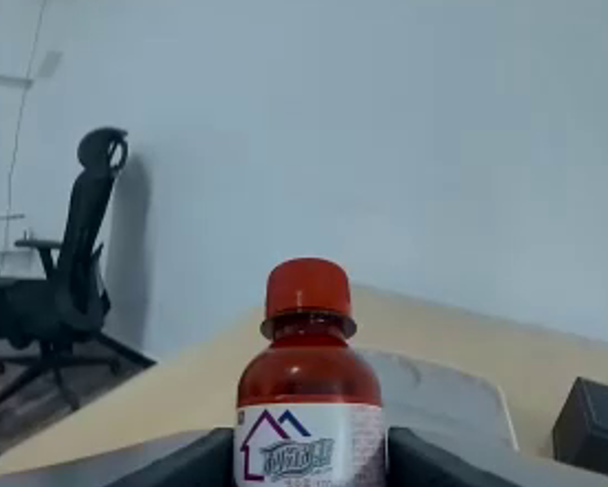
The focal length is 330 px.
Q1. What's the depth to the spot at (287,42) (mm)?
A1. 1030 millimeters.

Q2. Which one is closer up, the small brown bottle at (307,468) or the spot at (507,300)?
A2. The small brown bottle at (307,468).

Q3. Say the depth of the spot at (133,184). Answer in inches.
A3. 55.9 inches.

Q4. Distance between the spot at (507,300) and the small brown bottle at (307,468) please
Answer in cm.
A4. 99.6 centimeters.

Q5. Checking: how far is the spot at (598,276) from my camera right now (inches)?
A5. 29.3 inches.

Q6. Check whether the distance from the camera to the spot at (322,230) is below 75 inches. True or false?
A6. True.

